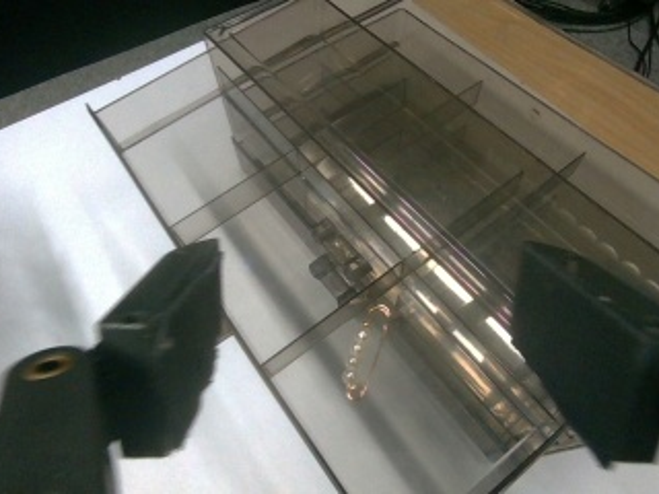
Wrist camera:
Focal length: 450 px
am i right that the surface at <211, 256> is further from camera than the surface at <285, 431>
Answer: No.
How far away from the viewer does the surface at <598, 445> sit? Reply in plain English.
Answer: From the lens, the surface at <598, 445> is about 75 mm away.
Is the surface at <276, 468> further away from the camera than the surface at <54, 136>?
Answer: No.
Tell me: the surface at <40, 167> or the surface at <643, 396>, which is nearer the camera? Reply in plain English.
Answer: Looking at the surface at <40, 167> and the surface at <643, 396>, what sits nearer the lens is the surface at <643, 396>.
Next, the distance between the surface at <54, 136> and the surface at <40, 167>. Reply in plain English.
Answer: Going straight from the surface at <54, 136> to the surface at <40, 167> covers 29 mm.
